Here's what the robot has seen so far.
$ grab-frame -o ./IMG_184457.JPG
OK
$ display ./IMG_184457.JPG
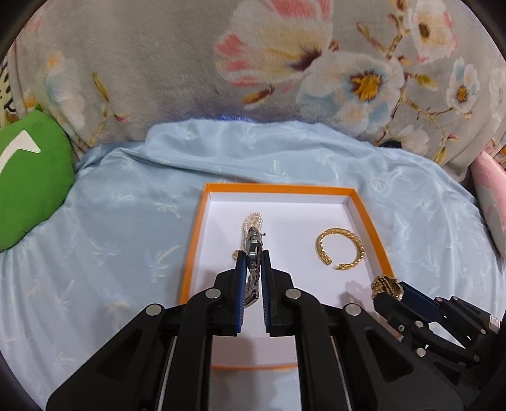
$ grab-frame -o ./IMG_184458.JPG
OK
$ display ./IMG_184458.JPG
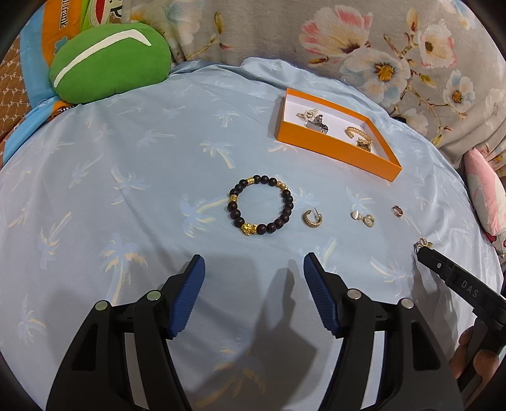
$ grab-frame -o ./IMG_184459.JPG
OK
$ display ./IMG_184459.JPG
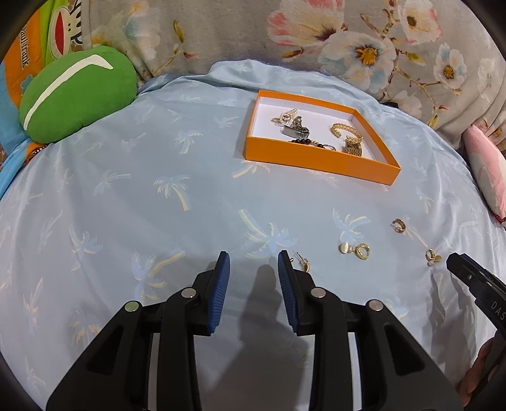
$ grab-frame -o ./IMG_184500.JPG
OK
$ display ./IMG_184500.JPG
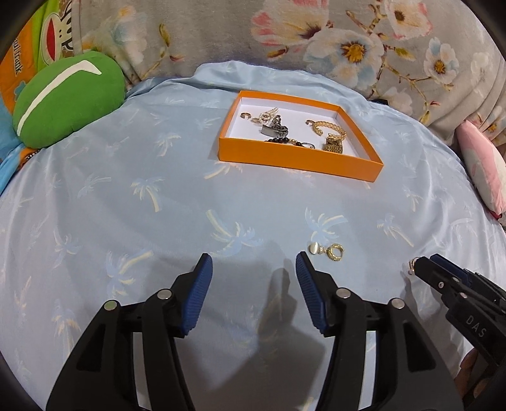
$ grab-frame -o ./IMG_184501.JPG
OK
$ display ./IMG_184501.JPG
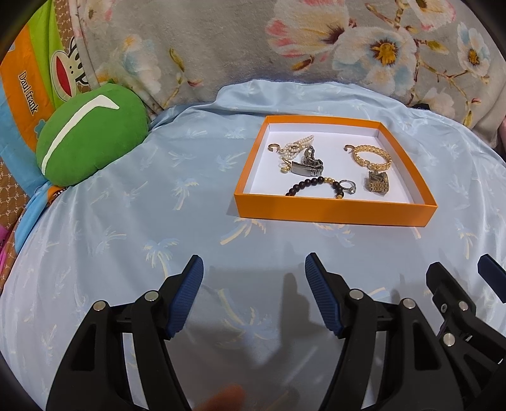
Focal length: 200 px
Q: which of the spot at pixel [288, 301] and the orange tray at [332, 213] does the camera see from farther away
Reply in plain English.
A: Ranking the spot at pixel [288, 301] and the orange tray at [332, 213] by depth, the farther comes out as the orange tray at [332, 213].
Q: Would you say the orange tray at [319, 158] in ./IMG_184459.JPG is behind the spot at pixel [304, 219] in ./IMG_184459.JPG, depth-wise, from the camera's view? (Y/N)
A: Y.
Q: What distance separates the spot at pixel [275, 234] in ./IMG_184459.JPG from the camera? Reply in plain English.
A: From the lens, the spot at pixel [275, 234] in ./IMG_184459.JPG is about 15.7cm away.
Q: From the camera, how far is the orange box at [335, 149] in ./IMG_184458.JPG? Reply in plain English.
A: The z-distance from the camera to the orange box at [335, 149] in ./IMG_184458.JPG is 24.9cm.
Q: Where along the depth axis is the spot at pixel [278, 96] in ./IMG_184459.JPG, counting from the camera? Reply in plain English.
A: In camera coordinates, the spot at pixel [278, 96] in ./IMG_184459.JPG has a depth of 34.0cm.
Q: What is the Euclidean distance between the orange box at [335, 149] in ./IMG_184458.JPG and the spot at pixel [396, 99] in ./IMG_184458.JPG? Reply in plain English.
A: The direct distance between the orange box at [335, 149] in ./IMG_184458.JPG and the spot at pixel [396, 99] in ./IMG_184458.JPG works out to 46.1cm.
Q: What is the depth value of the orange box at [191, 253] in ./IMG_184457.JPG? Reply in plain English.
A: Along the camera's viewing axis, the orange box at [191, 253] in ./IMG_184457.JPG is 17.7cm out.
